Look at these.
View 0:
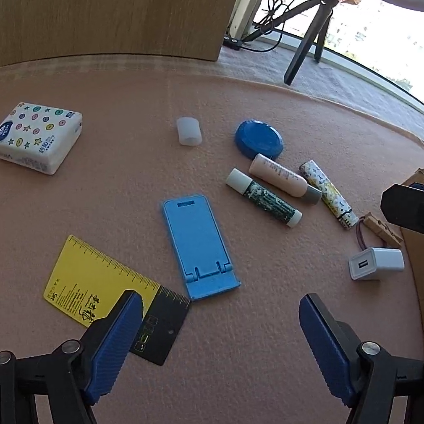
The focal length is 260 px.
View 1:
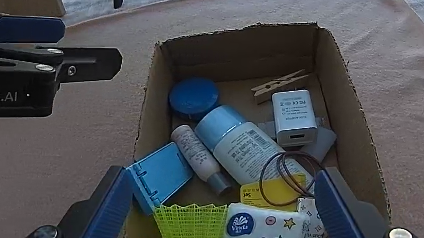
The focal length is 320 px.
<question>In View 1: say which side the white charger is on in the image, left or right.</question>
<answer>Right.</answer>
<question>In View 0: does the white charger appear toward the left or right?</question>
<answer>Right.</answer>
